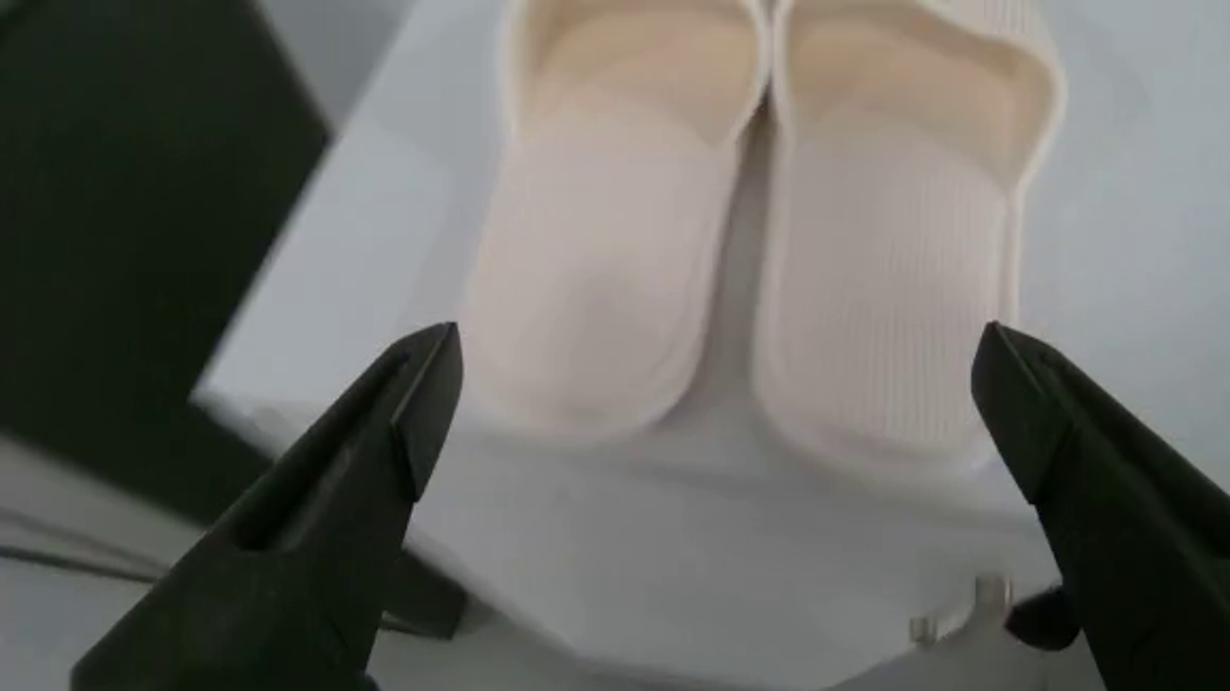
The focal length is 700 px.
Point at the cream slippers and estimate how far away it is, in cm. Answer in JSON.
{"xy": [616, 234], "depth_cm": 23.0}
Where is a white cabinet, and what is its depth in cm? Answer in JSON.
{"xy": [1188, 253], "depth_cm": 23.6}
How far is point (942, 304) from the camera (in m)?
0.209
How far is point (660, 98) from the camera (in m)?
0.254
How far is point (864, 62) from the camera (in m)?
0.260
